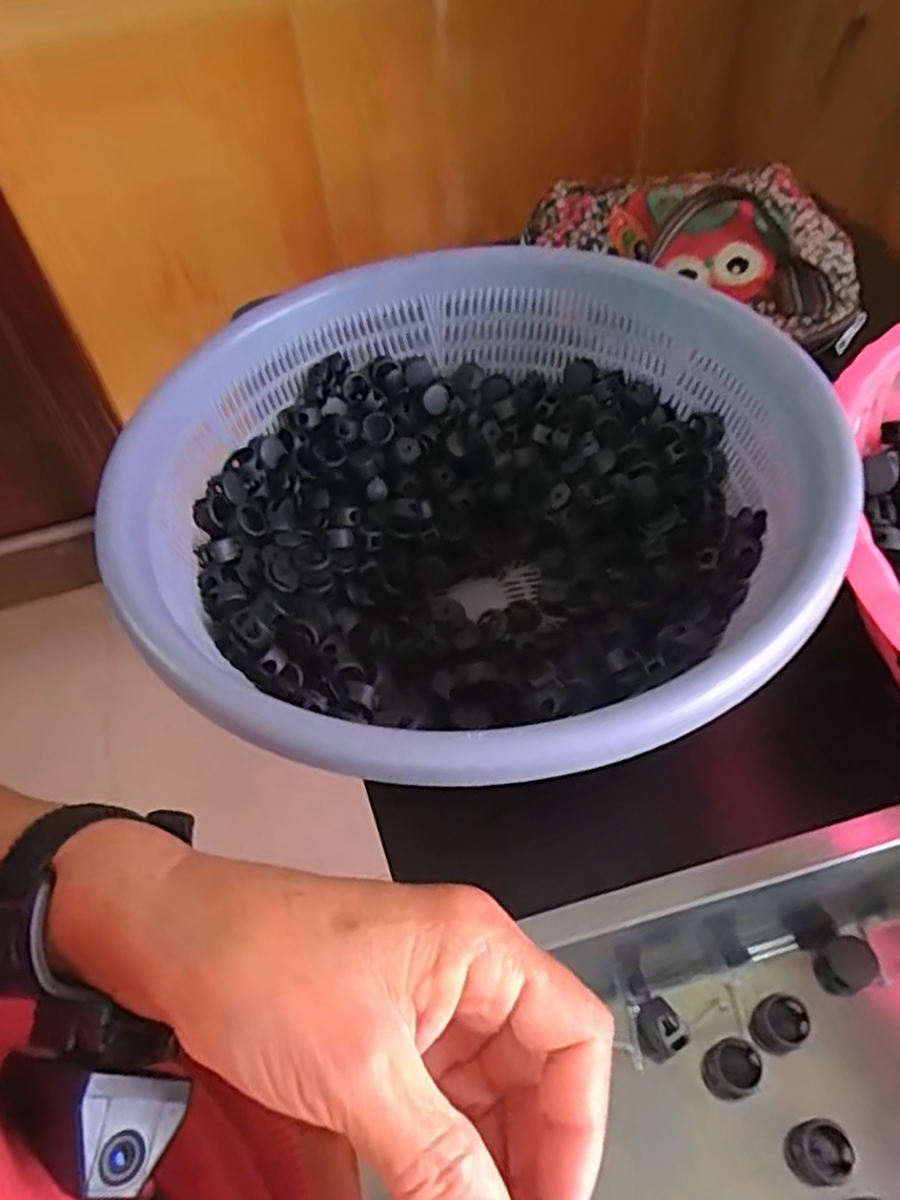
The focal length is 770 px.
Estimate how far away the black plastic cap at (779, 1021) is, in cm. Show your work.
Opposite edges: (748, 1024), (810, 1024)
True span ~ 2.2 cm
Span in pixels = 810 - 748 = 62 px
Distance from the camera = focal length * true span / span in pixels = 770 * 2.2 / 62 = 27.3 cm
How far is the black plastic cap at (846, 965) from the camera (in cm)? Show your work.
Opposite edges: (812, 965), (879, 965)
True span ~ 2.4 cm
Span in pixels = 879 - 812 = 67 px
Distance from the camera = focal length * true span / span in pixels = 770 * 2.4 / 67 = 27.6 cm
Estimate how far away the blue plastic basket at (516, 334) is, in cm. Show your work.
Opposite edges: (97, 511), (863, 511)
True span ~ 34.2 cm
Span in pixels = 863 - 97 = 766 px
Distance from the camera = focal length * true span / span in pixels = 770 * 34.2 / 766 = 34.4 cm
